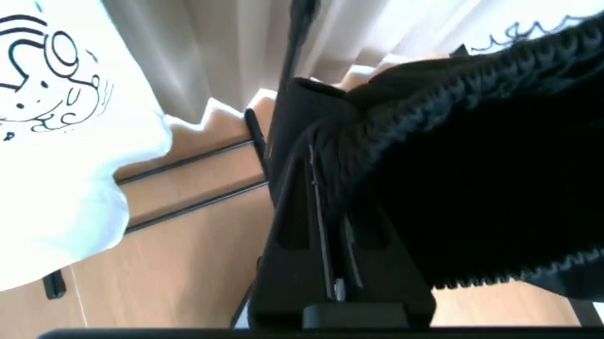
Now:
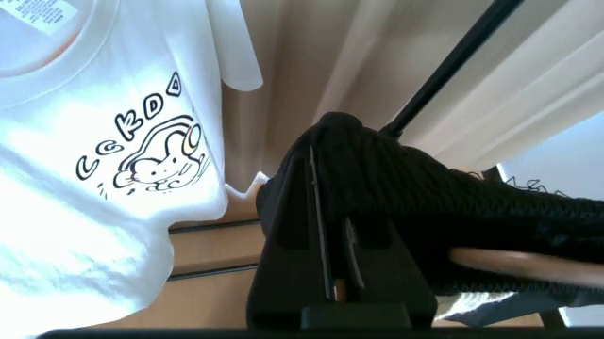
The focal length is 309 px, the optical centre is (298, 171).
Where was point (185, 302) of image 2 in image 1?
[164, 245]
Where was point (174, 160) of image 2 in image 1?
[43, 85]
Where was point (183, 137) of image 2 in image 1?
[42, 51]
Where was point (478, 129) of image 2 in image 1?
out of view
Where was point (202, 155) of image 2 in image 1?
[95, 77]
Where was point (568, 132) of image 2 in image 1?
out of view
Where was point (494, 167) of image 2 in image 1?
[461, 45]
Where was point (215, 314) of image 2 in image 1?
[198, 253]
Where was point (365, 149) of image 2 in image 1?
on the gripper
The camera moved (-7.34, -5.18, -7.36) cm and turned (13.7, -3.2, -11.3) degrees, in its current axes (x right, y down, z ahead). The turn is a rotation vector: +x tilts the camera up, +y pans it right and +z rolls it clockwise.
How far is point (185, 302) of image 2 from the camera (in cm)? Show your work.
Same point in image 1: (164, 245)
Lens distortion: small
Without the rotation = (164, 245) rotated by (-13.7, 3.2, 11.3) degrees = (154, 297)
Shift in x = 154 - 185 = -31 px
Pixels from centre = 154 - 298 = -144 px
Depth = (focal length * move right - pixels from centre * move ahead) / shift = (309 * (-7.34) - (-144) * (-7.36)) / (-31) = (-2268.06 - 1059.84) / (-31) = -3327.9 / (-31) = 107.4 cm
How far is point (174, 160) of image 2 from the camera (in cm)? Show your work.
Same point in image 1: (43, 85)
Lens distortion: small
Without the rotation = (43, 85) rotated by (-13.7, 3.2, 11.3) degrees = (95, 121)
Shift in x = 95 - 174 = -79 px
Pixels from centre = 95 - 298 = -203 px
Depth = (focal length * move right - pixels from centre * move ahead) / shift = (309 * (-7.34) - (-203) * (-7.36)) / (-79) = (-2268.06 - 1494.08) / (-79) = -3762.14 / (-79) = 47.6 cm
